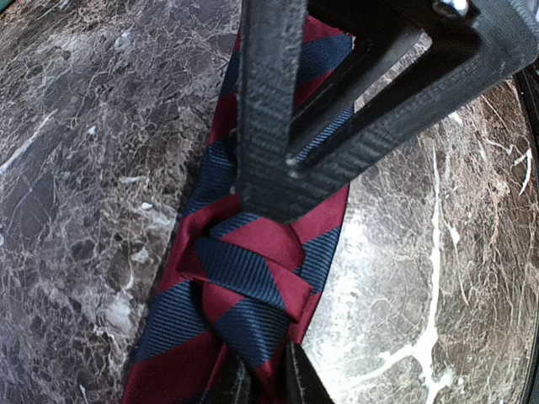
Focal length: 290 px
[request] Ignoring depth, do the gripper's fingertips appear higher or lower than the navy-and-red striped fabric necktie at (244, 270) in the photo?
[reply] lower
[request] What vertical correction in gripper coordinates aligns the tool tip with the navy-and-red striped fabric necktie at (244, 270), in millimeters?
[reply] up: 33 mm
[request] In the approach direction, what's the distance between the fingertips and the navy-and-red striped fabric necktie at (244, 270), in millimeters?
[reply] 8 mm
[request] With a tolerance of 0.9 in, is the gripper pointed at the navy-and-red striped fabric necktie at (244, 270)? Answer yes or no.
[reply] no
